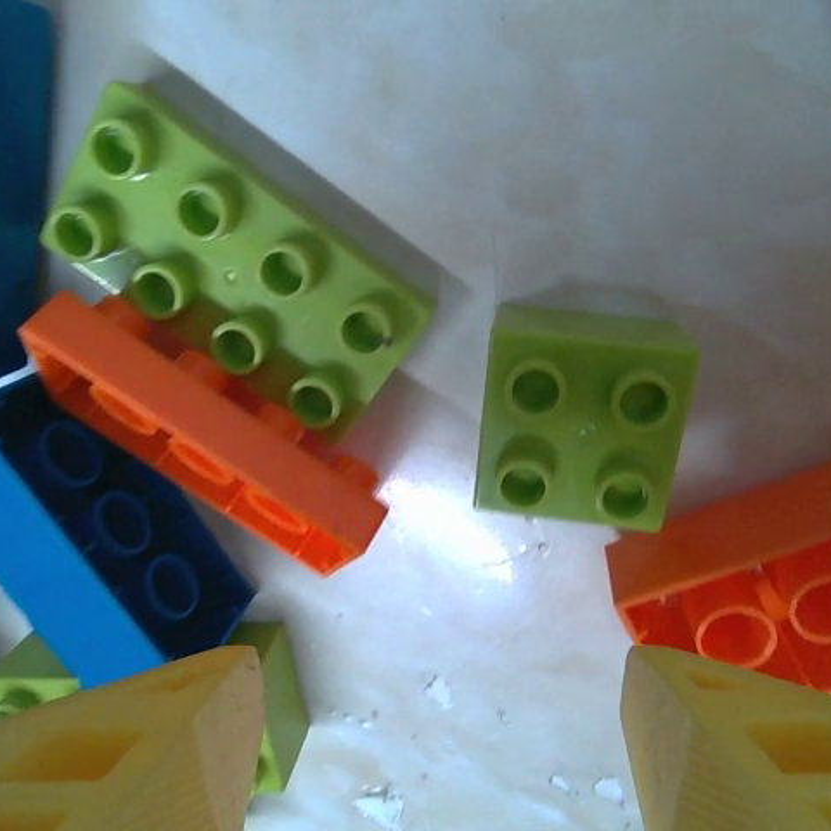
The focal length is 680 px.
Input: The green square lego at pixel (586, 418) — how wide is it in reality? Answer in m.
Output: 0.03 meters.
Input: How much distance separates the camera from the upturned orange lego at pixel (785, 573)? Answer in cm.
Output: 11 centimeters.
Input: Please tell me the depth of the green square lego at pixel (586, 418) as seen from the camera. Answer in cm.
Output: 11 centimeters.
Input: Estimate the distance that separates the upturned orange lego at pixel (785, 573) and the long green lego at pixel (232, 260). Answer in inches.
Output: 4 inches.
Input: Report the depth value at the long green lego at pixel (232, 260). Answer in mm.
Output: 114 millimeters.
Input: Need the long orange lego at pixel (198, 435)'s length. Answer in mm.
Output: 63 millimeters.
